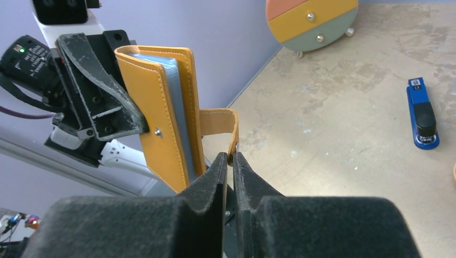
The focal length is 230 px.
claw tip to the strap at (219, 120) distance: 2.9 cm
